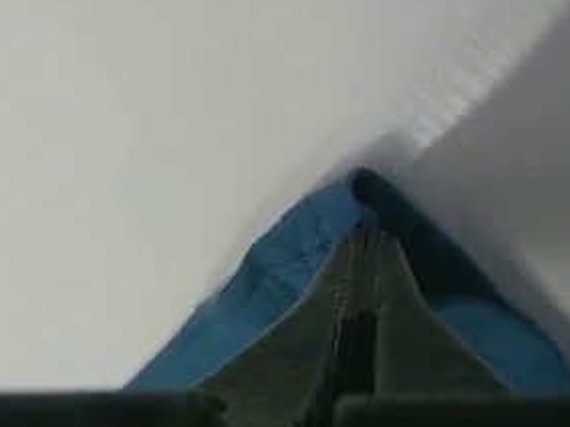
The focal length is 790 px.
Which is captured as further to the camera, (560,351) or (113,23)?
(113,23)

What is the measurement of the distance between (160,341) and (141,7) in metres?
0.086

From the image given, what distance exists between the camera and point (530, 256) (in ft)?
0.493

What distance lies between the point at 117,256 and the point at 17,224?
0.035 meters

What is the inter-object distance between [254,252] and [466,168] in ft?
0.177

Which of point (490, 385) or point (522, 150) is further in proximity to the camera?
point (522, 150)

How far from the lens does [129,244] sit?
0.206m

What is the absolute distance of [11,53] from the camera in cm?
20.3

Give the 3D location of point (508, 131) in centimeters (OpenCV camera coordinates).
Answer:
(4.2, -1.5, 14.3)

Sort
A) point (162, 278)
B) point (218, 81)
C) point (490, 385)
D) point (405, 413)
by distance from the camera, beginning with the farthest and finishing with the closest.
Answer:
point (162, 278) > point (218, 81) > point (490, 385) > point (405, 413)

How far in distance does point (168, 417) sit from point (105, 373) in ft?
0.660

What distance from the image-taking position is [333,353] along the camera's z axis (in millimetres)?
93

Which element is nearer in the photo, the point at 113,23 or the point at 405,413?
the point at 405,413

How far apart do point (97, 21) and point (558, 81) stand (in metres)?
0.106

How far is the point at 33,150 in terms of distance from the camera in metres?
0.212

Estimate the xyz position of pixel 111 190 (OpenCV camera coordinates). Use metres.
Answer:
(-0.042, -0.006, 0.203)

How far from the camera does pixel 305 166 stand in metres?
0.170

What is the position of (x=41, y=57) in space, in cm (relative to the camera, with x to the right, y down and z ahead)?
(-5.8, -3.8, 19.8)

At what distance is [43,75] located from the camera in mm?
200

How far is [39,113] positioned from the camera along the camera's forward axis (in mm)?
206

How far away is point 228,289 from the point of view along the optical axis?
19.0 centimetres

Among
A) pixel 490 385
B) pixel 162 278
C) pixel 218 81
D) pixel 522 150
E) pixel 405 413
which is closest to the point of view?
pixel 405 413

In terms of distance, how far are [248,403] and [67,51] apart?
0.137 m
